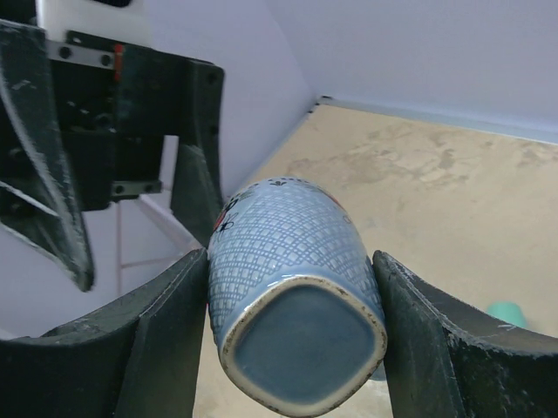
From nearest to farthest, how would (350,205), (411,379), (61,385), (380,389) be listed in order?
(61,385) < (411,379) < (380,389) < (350,205)

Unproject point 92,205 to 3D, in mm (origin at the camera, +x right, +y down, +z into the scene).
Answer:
(-114, -2, 236)

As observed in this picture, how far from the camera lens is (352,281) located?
0.105 m

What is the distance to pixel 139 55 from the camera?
0.218 m

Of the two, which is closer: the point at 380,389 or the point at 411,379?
the point at 411,379

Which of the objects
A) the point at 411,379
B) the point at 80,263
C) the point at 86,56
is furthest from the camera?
the point at 86,56

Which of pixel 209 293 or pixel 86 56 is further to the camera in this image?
pixel 86 56

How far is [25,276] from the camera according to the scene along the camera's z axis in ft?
2.453

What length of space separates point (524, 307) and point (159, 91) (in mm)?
468

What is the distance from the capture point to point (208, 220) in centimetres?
22.4

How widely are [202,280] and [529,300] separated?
468mm

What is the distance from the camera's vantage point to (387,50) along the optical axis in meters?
0.699

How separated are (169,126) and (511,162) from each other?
547mm

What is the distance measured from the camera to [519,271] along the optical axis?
1.548 feet

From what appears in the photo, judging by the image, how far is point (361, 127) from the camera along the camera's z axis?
81.6 centimetres

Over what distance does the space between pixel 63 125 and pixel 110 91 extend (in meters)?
0.033

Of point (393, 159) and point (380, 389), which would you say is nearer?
point (380, 389)

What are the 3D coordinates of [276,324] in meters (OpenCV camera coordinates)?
(0.000, 0.031, 0.100)

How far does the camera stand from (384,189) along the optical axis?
676mm

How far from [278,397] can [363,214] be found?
1.904 feet

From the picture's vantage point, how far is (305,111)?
100.8cm

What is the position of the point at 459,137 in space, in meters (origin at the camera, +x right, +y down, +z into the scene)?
(0.324, -0.129, 0.662)

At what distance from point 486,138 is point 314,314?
2.125 feet
